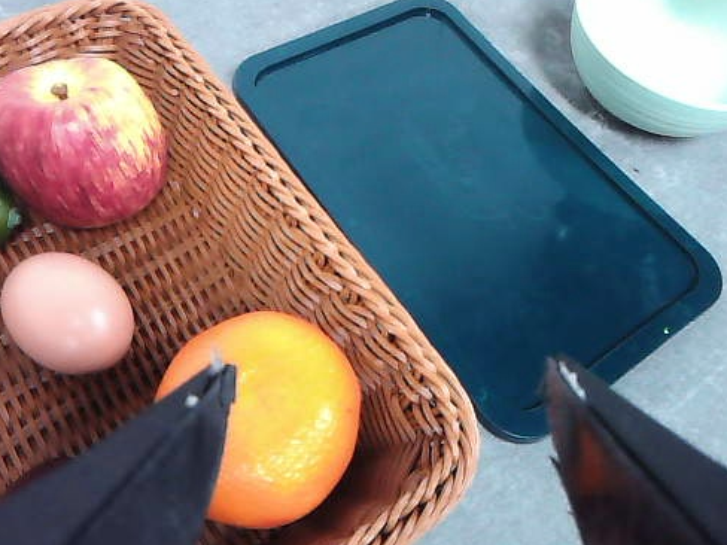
Left/right direction to push the egg to the green bowl at 683,37: right.
To place the wicker basket at 334,292 at the green bowl at 683,37, the robot would have to move it horizontally to the right in the image.
Looking at the image, the dark tray at 475,195 is positioned relative to the egg in this vertical direction: up.
The side of the image the wicker basket at 334,292 must move toward to reach the dark tray at 475,195 is the right.
The wicker basket at 334,292 is the target; the vertical direction the dark tray at 475,195 needs to travel in the image is down.
With the green bowl at 683,37 as reference, camera depth of the red apple: closer.
